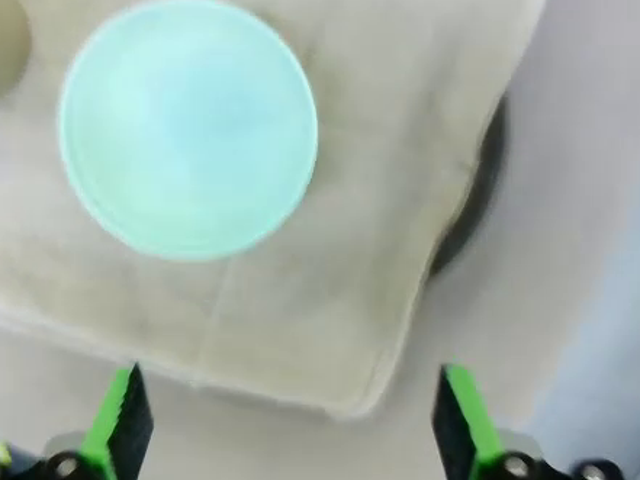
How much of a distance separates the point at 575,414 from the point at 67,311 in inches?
59.84

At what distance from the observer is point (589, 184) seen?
27.3 centimetres

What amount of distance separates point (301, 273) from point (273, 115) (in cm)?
8.9

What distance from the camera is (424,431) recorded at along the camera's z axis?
1.092 feet

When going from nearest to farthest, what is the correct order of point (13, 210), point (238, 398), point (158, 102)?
point (158, 102), point (13, 210), point (238, 398)

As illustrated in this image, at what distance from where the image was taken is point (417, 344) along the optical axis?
0.310m

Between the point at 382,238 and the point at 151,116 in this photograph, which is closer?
the point at 151,116

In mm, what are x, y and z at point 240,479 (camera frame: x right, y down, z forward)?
(-56, 174, 352)

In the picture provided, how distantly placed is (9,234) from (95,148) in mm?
103

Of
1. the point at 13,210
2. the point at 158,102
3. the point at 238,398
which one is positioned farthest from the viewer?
the point at 238,398

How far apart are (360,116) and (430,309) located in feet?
0.391

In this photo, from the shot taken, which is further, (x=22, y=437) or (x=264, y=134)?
(x=22, y=437)

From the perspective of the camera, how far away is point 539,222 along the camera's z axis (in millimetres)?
282

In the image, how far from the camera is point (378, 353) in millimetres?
289

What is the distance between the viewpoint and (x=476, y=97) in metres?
0.244

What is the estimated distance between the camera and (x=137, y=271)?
0.284 metres

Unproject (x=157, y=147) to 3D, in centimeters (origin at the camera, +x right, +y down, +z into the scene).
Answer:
(-8.0, -4.6, 24.9)

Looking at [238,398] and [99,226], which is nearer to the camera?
[99,226]

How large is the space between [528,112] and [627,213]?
3.58 inches

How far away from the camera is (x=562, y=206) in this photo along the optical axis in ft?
0.913

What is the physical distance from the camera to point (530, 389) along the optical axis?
32.2 centimetres

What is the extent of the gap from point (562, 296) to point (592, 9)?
0.168m

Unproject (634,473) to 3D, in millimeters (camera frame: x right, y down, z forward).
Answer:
(1119, 811, 1492)
